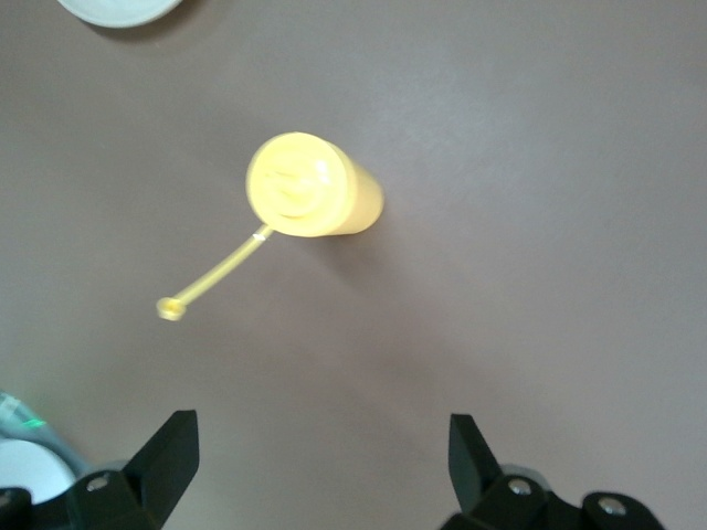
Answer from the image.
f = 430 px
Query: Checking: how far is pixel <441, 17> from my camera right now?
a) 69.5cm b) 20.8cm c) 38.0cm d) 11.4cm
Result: c) 38.0cm
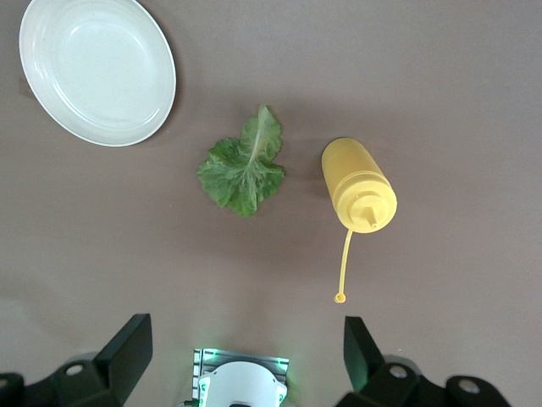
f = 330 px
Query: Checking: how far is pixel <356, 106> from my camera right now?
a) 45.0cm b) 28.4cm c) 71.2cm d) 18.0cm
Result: a) 45.0cm
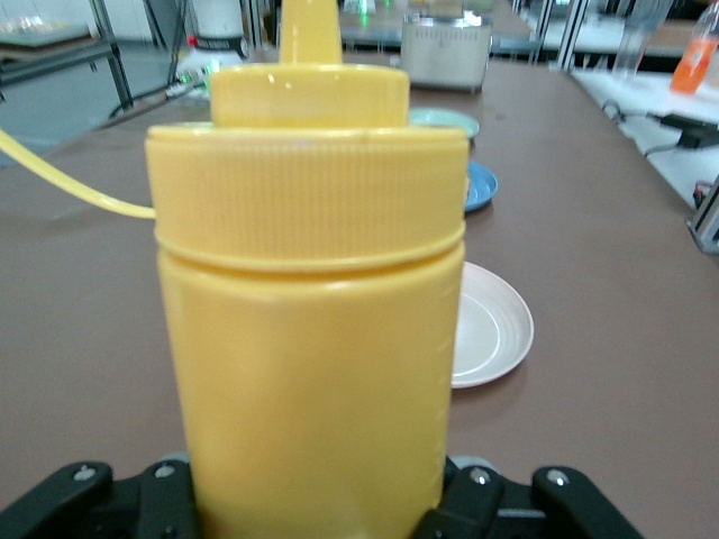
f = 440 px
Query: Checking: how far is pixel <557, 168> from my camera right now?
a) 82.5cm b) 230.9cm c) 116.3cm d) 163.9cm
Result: a) 82.5cm
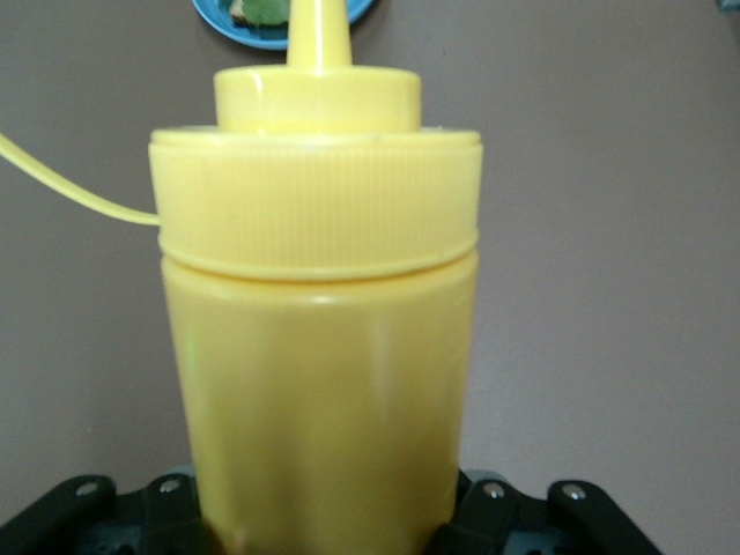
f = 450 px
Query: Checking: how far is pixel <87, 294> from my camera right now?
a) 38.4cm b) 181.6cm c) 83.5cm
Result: a) 38.4cm
